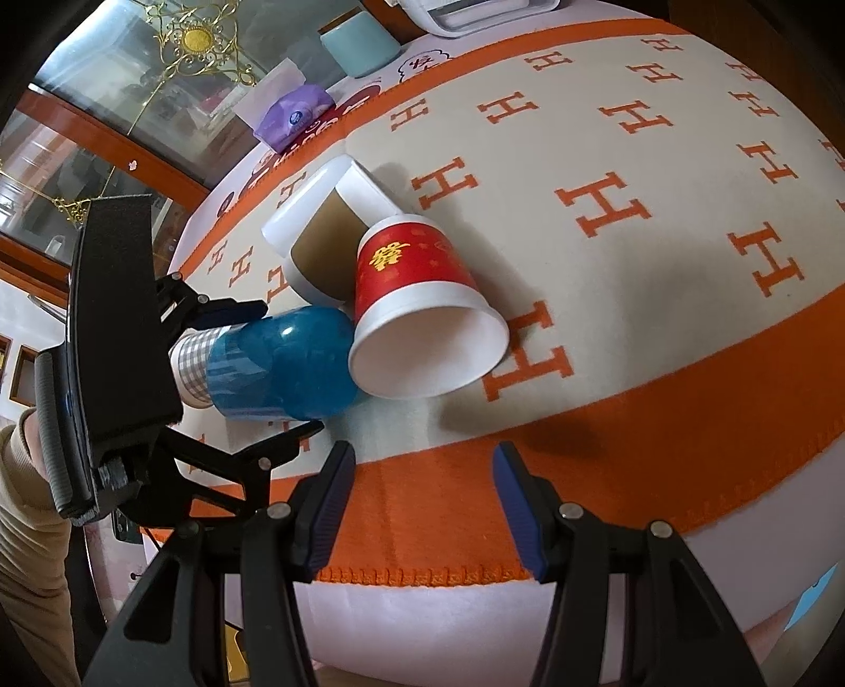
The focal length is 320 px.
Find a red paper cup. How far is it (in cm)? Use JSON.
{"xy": [429, 335], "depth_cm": 13.6}
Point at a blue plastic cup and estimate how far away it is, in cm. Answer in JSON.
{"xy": [283, 365], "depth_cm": 16.3}
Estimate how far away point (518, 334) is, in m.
0.161
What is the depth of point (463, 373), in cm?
16.2
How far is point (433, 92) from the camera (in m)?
0.272
